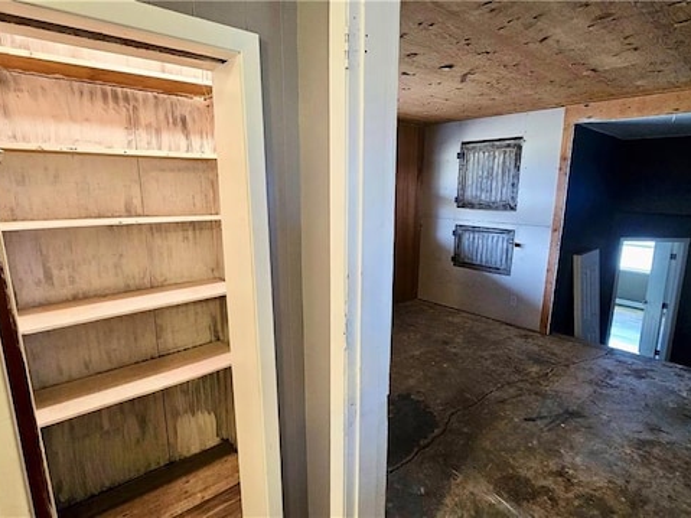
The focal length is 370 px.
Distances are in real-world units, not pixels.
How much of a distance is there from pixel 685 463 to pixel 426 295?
321 centimetres

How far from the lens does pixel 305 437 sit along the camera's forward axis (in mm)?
1413

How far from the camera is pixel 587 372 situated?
3.05 metres

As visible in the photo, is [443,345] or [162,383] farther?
[443,345]

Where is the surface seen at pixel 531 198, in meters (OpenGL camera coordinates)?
(1.95, 0.63, -3.83)

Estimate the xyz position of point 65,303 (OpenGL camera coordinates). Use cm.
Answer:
(-124, -20, -168)

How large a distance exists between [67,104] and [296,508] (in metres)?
1.93

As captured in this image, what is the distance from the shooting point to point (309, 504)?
58.0 inches

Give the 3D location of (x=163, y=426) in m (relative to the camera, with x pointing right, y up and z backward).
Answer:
(-1.01, -0.93, -2.08)

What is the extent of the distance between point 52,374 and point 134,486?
0.75 metres

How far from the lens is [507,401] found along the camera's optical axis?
2.65m

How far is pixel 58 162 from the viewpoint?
1623 millimetres

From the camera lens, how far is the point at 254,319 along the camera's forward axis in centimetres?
121

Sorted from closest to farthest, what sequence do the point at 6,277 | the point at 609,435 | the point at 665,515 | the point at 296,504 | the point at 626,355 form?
1. the point at 6,277
2. the point at 296,504
3. the point at 665,515
4. the point at 609,435
5. the point at 626,355

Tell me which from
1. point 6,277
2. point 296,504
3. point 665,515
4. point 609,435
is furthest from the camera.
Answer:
point 609,435

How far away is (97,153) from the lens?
1.66m

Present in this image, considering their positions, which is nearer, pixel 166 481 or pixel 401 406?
pixel 166 481

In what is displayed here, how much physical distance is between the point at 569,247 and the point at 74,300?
4136mm

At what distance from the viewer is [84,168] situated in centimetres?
168

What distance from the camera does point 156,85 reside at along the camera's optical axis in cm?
178

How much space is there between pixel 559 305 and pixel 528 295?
31cm

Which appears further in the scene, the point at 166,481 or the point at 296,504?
the point at 166,481

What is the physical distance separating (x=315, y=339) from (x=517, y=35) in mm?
1709
